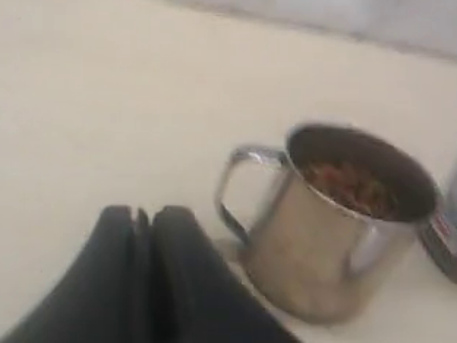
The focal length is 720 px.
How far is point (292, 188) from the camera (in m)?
0.357
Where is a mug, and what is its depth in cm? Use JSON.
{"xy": [317, 257], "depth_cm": 35.6}
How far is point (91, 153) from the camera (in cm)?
45.2
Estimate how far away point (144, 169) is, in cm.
45.2
